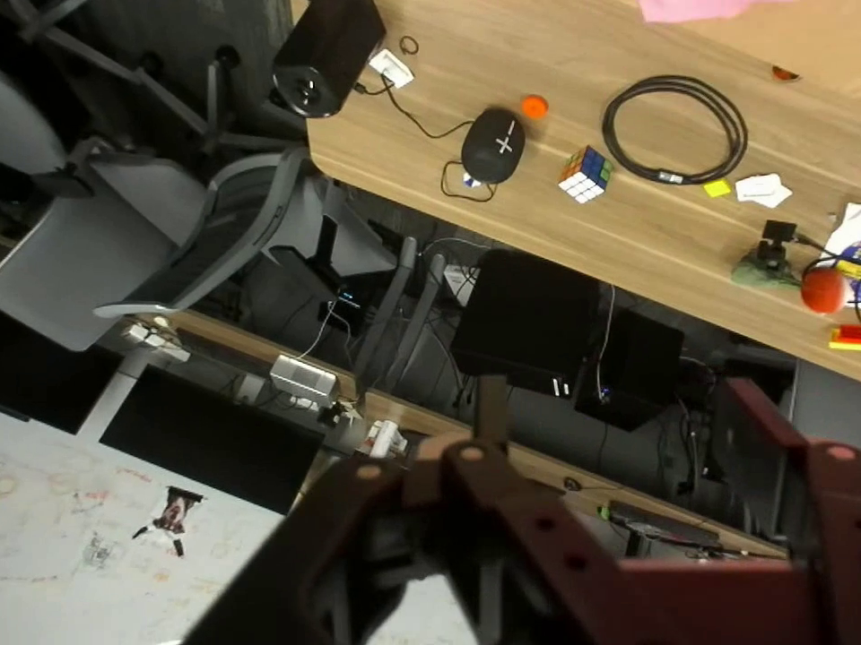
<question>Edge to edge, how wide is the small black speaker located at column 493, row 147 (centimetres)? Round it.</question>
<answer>~9 cm.</answer>
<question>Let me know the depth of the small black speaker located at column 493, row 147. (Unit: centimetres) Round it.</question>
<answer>~103 cm.</answer>
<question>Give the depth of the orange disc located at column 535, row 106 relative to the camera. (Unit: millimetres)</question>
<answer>~1036 mm.</answer>
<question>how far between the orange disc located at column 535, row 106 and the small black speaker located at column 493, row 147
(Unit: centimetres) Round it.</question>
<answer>~9 cm.</answer>
